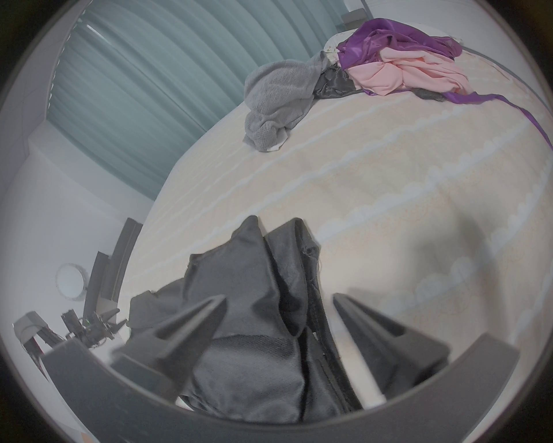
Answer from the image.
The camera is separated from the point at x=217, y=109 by 1135mm.
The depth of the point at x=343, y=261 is 114mm.
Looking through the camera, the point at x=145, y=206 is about 1916mm away.
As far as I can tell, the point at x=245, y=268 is 157mm from the camera.
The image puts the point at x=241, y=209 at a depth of 223mm.
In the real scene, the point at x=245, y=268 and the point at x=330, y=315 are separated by 96mm, point to point.
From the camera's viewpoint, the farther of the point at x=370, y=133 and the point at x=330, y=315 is the point at x=370, y=133.
